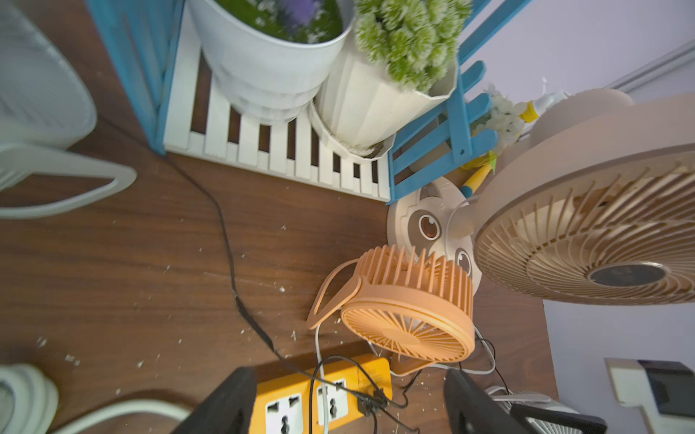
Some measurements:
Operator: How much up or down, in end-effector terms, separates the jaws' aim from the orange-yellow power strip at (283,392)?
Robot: 13.9 cm down
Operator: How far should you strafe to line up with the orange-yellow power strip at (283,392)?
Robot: 6.0 cm left
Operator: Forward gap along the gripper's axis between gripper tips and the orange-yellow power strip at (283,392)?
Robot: 7.7 cm
